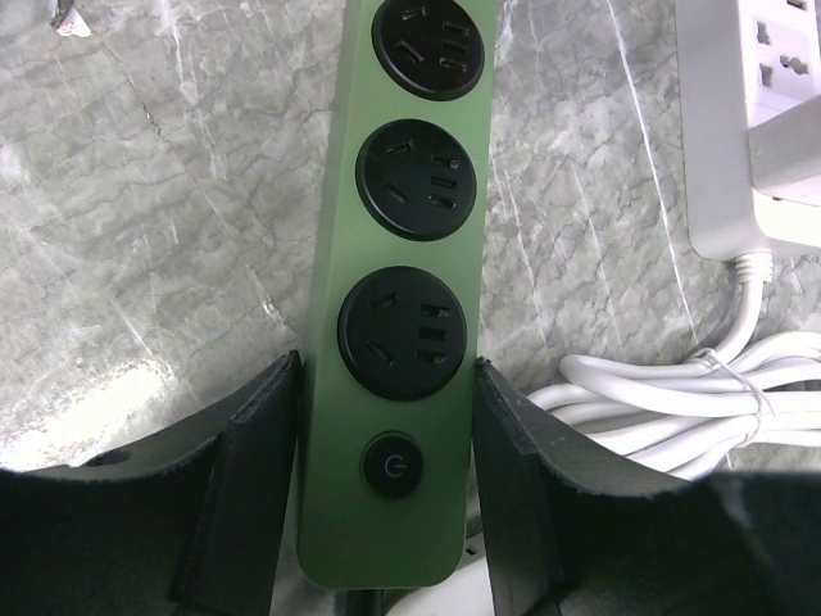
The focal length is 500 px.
Q1. Calling sorted(objects, key=lambda o: o.y) on pixel coordinates with y pointing down, which is last, the white power strip at 748,51 or the green power strip at 398,270?
A: the white power strip
B: the green power strip
A1. B

Q2. If the green power strip at 398,270 were nudged slightly to the right in the image, would the gap between it and the white power strip at 748,51 in the photo shrink?
A: no
B: yes
A2. B

Q3. If the white power strip at 748,51 slides right in the image, does the sideways gap between it and the green power strip at 398,270 get smaller?
A: no
B: yes
A3. A

Q4. Applying a synthetic depth-of-field filter focused right near the lens, which would lose more detail, the round switch button at 391,462 or the white power strip at 748,51?
A: the white power strip
B: the round switch button
A4. A

Q5. Which side of the photo, top or bottom, should a crop start from so that the round switch button at 391,462 disappears before the green power strip at 398,270?
A: top
B: bottom
A5. B

